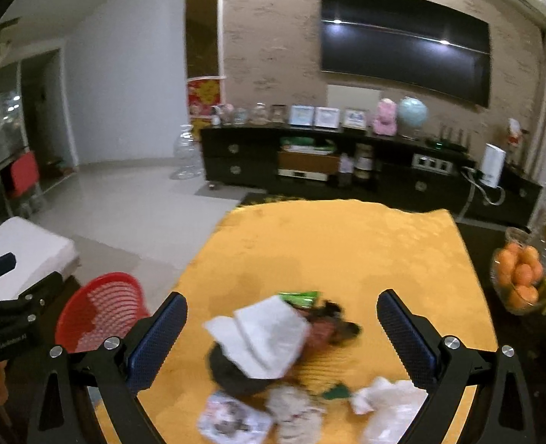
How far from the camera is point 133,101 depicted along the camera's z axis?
6.123 feet

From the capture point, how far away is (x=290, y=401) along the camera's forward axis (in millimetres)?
180

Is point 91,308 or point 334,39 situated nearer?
point 91,308

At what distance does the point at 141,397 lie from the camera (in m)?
0.20

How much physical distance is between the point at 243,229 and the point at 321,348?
0.32 m

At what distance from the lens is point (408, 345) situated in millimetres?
71

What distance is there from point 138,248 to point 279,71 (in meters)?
1.46

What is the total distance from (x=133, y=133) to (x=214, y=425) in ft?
8.73

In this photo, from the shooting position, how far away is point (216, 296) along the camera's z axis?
1.148 ft

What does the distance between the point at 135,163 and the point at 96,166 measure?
3.294 ft

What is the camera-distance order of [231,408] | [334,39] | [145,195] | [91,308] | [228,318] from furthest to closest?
[145,195] → [334,39] → [91,308] → [228,318] → [231,408]

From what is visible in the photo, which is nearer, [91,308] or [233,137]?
[91,308]

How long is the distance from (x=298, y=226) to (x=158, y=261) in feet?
2.60

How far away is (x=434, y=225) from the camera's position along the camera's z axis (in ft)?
1.62

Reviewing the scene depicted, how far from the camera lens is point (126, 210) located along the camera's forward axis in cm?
143.7

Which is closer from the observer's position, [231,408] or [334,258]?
[231,408]

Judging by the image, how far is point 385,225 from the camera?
0.50 meters

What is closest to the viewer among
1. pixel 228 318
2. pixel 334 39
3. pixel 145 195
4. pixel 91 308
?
pixel 228 318

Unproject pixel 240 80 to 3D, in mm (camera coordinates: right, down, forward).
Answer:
(-251, -1066, 1538)

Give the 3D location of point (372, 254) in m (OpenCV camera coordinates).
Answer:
(0.191, 0.061, 0.421)

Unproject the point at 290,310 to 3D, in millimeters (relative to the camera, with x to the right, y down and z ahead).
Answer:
(18, 93, 238)

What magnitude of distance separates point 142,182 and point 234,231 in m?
1.76

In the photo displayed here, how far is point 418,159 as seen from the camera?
1.05 meters
